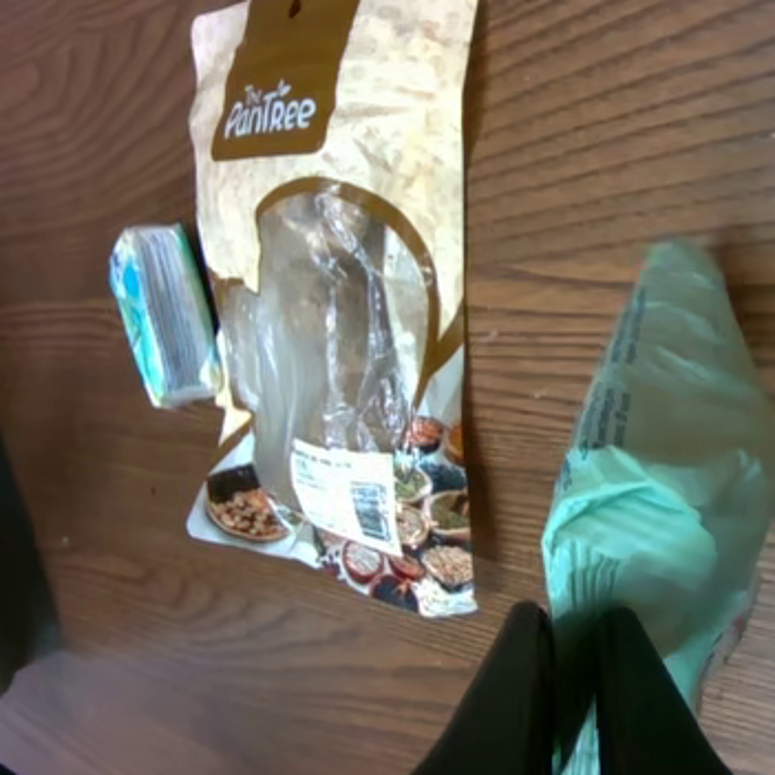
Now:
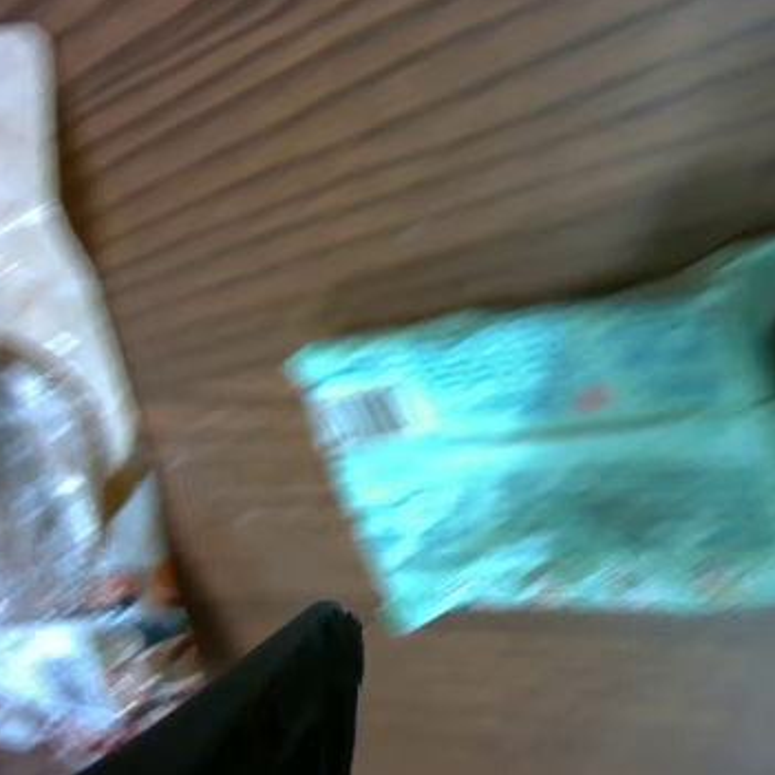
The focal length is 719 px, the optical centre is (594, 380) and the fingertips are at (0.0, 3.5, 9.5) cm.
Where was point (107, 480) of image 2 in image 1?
[432, 341]
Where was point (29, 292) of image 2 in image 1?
[416, 170]
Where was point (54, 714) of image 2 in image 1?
[342, 539]
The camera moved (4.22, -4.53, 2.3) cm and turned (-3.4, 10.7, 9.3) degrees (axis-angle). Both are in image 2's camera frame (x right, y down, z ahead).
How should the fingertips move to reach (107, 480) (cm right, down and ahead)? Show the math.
In image 1: (432, 341)
Lens distortion: small
With the camera's turn undone = (432, 341) rotated by (3.4, -10.7, -9.3) degrees = (274, 334)
Disparity in x = 274 - 107 = 167 px
Pixels from centre = 274 - 594 = -320 px
Depth = (focal length * move right - pixels from centre * move ahead) / disparity = (719 * 4.22 - (-320) * 2.3) / 167 = (3034.18 - (-736)) / 167 = 3770.18 / 167 = 22.6 cm
Right of the camera: about -15.5 cm
Down from the camera: about 3.2 cm
Offset = (right, down, depth) - fingertips = (-15.5, 3.2, 22.6) - (0.0, 3.5, 9.5) = (-15.5, -0.3, 13.1) cm
Between the fingers? no
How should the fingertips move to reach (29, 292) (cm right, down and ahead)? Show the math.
In image 1: (416, 170)
Lens distortion: small
With the camera's turn undone = (416, 170) rotated by (3.4, -10.7, -9.3) degrees = (221, 152)
Disparity in x = 221 - 29 = 192 px
Pixels from centre = 221 - 594 = -373 px
Depth = (focal length * move right - pixels from centre * move ahead) / disparity = (719 * 4.22 - (-373) * 2.3) / 192 = (3034.18 - (-857.9)) / 192 = 3892.08 / 192 = 20.3 cm
Right of the camera: about -16.2 cm
Down from the camera: about -2.5 cm
Offset = (right, down, depth) - fingertips = (-16.2, -2.5, 20.3) - (0.0, 3.5, 9.5) = (-16.2, -6.0, 10.8) cm
Between the fingers? no
